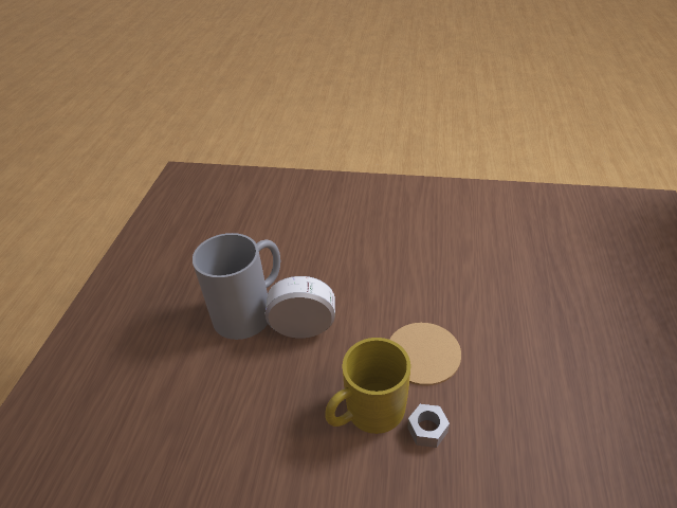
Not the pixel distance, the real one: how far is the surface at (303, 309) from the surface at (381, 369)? 5 in
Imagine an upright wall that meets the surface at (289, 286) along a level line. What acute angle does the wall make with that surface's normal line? 13 degrees
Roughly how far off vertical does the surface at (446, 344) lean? 90 degrees
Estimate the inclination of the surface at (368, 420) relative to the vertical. 2 degrees
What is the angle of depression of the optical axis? 43 degrees
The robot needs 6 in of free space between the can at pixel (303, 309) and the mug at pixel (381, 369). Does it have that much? no
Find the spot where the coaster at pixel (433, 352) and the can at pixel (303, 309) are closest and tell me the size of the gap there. 3 in
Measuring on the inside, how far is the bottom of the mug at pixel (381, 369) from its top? 3 in
